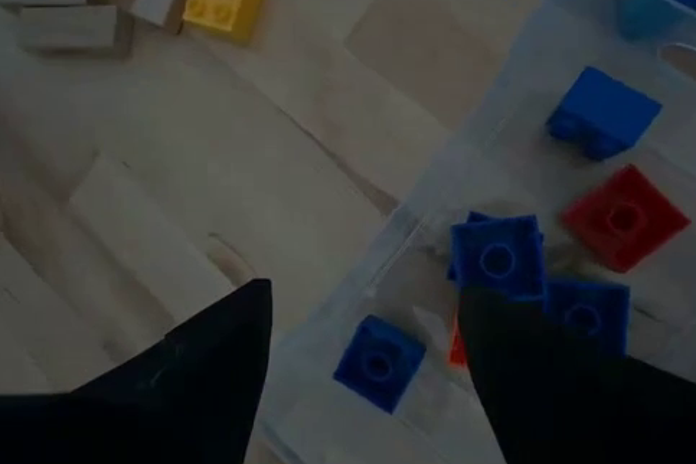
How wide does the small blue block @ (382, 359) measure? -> 3.2 cm
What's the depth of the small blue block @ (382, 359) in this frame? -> 21.8 cm
